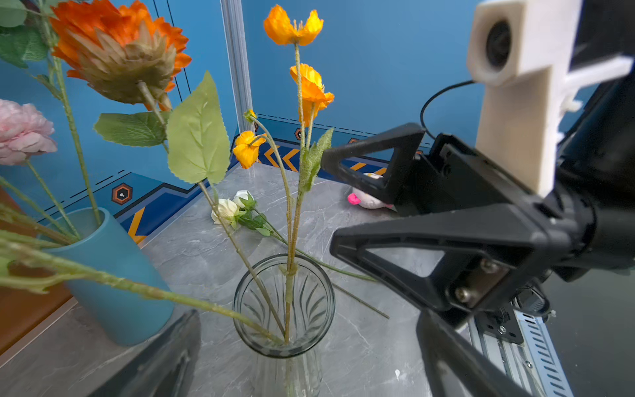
Q: Horizontally speaking, is the big leaf at (197,133) right of the tool tip? Write 1 for yes and 0 for no.
A: 0
Q: remaining fingertip advance to the big leaf at (197,133)? A rough figure will do.
A: 6 inches
Q: Is the blue cylindrical vase at (131,317) beyond where the jaws end up after a 5 inches advance along their pointing direction? Write 1 for yes and 0 for no.
A: 1
Q: Does aligning the hand with the blue cylindrical vase at (131,317) involve moving right? Write 1 for yes and 0 for no.
A: 0
